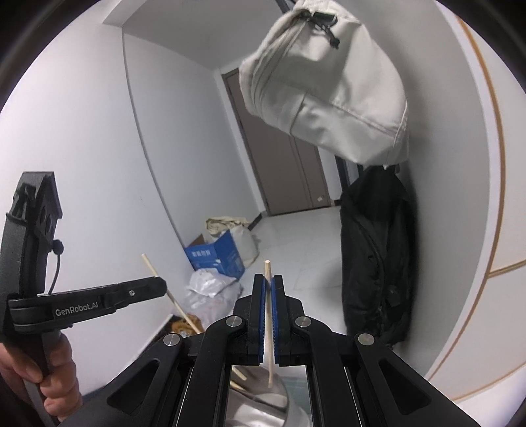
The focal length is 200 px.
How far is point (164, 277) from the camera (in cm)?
117.1
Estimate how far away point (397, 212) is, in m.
0.28
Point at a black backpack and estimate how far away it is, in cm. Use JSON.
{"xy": [378, 255], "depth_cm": 27.8}
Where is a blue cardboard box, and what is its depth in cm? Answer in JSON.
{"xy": [222, 255], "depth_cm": 134.2}
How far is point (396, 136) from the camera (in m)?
0.17
